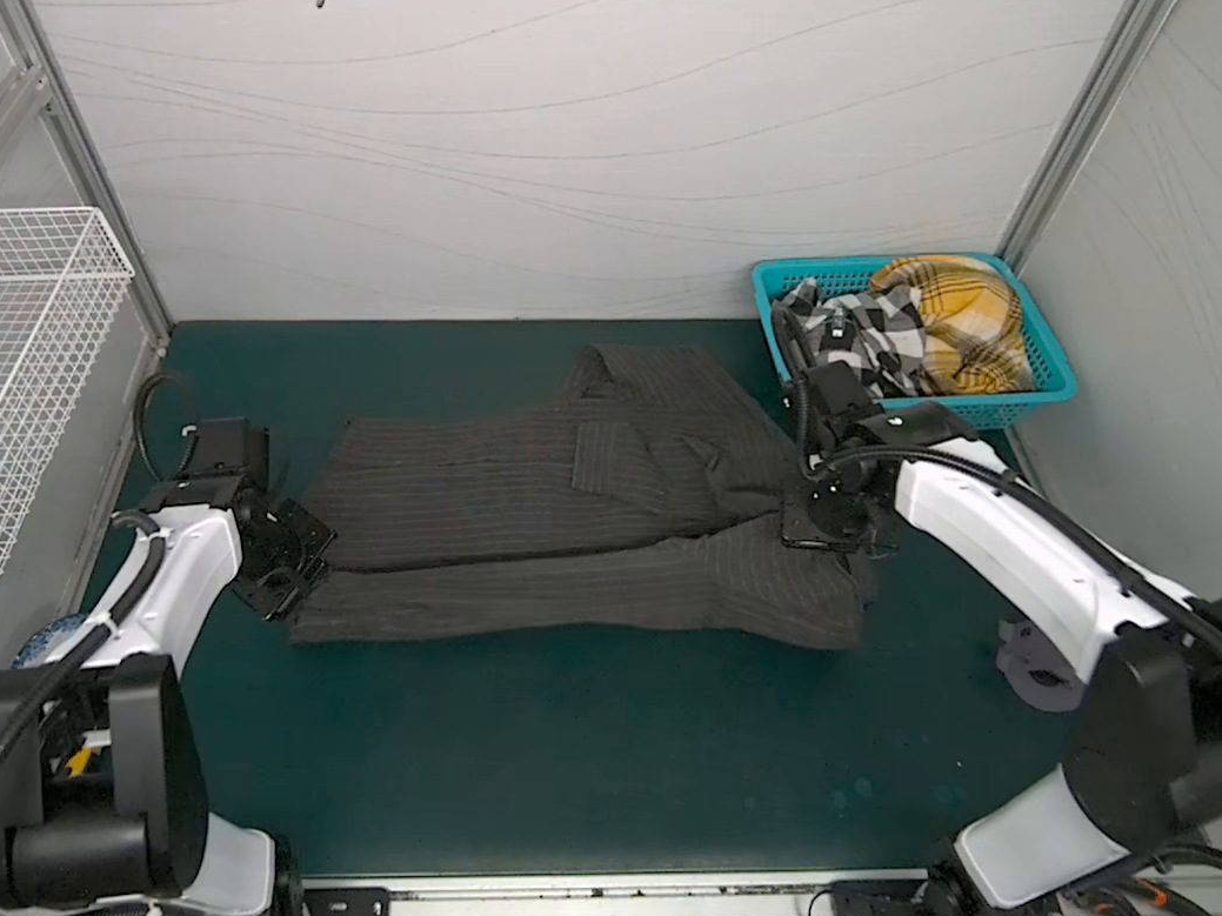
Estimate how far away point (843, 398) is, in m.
0.703
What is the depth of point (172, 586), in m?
0.535
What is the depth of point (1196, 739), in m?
0.446
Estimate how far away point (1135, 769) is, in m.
0.456
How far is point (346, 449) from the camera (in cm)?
108.0
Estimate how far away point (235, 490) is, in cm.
64.7
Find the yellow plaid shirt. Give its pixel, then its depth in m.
(975, 341), 1.101 m
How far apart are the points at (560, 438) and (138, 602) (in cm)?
65.1
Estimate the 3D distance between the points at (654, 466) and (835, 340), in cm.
28.5
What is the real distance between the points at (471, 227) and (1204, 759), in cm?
92.3
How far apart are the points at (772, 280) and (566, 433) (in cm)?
35.9
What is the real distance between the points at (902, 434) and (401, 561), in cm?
59.1
